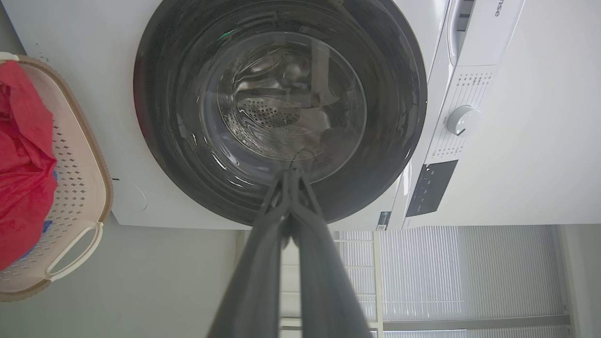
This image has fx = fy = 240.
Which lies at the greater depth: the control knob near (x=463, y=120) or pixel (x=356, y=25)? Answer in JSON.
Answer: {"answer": "control knob near (x=463, y=120)"}
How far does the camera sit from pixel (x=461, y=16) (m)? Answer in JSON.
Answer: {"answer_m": 0.343}
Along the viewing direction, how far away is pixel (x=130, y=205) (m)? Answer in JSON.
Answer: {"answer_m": 0.590}
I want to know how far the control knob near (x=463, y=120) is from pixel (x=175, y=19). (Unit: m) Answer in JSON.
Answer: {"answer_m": 0.504}
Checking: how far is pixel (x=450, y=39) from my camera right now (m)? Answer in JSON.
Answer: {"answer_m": 0.362}
